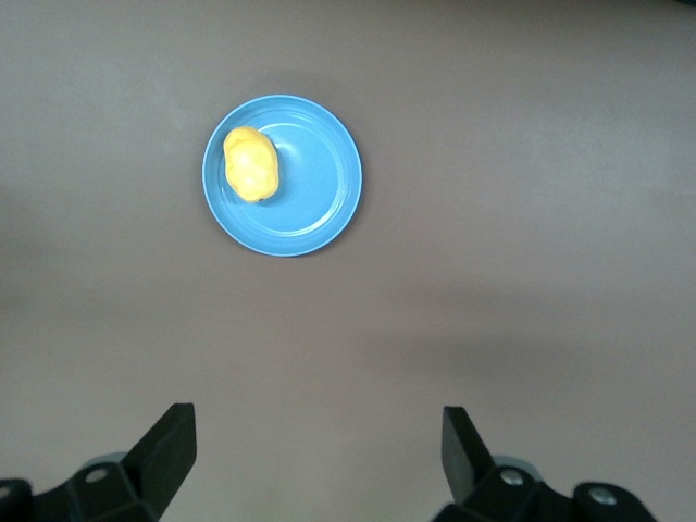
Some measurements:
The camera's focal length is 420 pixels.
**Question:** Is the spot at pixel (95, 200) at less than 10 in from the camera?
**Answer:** no

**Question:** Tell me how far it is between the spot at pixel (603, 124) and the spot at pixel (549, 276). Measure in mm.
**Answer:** 213 mm

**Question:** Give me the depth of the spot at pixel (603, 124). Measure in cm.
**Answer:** 55.2 cm

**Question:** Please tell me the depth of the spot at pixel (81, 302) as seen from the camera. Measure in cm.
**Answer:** 57.1 cm

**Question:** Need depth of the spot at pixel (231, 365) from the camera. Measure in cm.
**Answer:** 59.6 cm

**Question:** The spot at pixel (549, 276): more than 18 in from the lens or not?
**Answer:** yes

